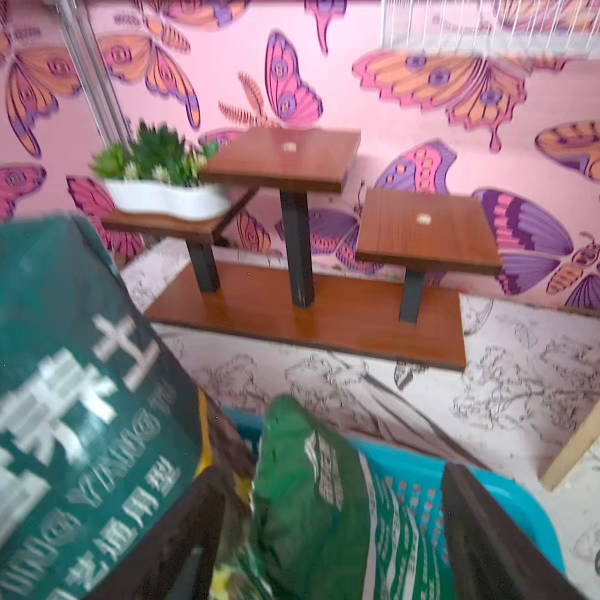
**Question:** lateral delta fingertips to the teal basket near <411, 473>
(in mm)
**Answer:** right: 55 mm

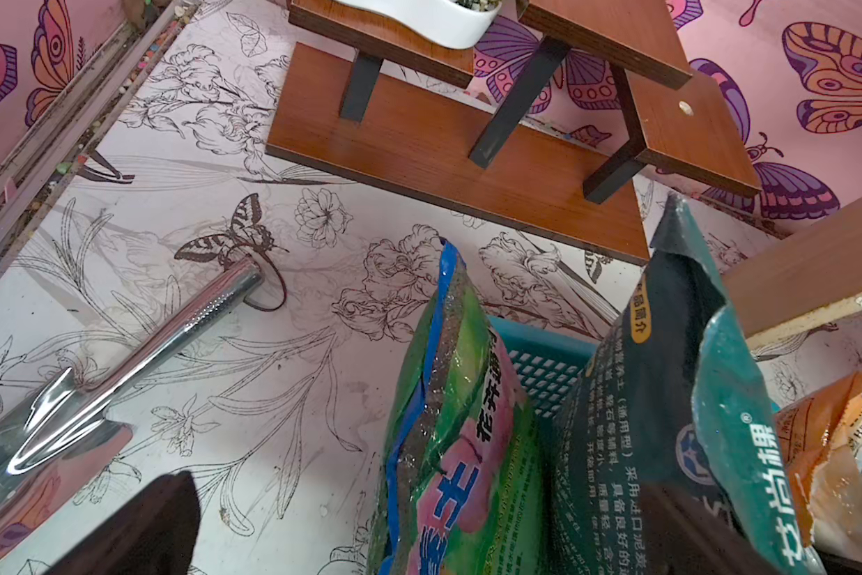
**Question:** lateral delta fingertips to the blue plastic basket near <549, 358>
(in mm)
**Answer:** right: 95 mm

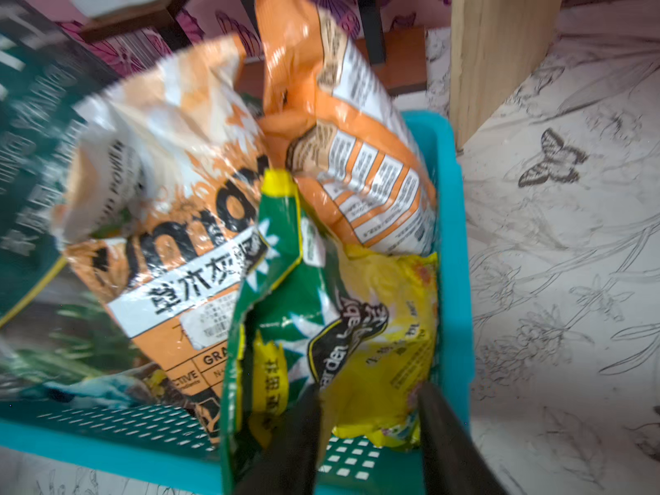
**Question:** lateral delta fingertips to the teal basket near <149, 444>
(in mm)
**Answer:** left: 135 mm

